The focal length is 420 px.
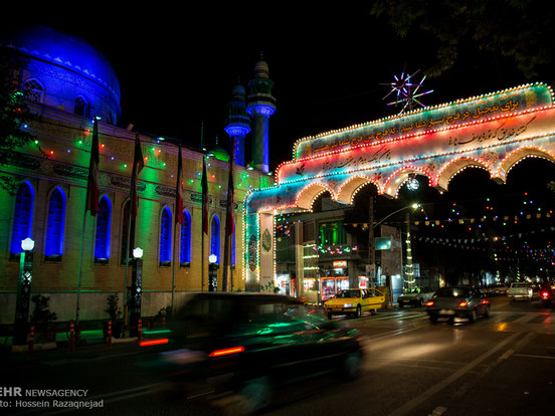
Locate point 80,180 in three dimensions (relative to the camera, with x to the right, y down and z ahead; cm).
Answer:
(-986, -139, 2124)

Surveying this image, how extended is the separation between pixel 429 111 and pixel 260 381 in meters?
16.9

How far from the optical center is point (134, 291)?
17667mm

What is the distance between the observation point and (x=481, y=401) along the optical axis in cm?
637

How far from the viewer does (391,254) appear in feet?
149

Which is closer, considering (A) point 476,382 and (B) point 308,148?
(A) point 476,382

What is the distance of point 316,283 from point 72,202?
2751cm

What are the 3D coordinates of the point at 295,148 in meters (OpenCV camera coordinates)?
(1.06, -3.56, 24.90)

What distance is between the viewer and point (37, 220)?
19718 millimetres

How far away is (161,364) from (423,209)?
4910cm

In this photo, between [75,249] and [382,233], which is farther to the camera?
[382,233]

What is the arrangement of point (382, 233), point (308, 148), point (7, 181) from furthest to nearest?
1. point (382, 233)
2. point (308, 148)
3. point (7, 181)

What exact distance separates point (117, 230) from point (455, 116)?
17.9 metres

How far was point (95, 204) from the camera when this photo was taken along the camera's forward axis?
18.8 metres

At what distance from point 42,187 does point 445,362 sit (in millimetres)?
18753

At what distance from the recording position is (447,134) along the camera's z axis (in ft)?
62.5

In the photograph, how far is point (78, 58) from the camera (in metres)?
27.0

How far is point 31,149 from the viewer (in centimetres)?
1961

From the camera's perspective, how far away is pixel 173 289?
21.2 metres

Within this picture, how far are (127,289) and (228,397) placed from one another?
1447cm

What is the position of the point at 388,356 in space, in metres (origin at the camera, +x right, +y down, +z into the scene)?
(2.73, 3.64, 10.22)

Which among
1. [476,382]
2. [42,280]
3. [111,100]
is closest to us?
[476,382]
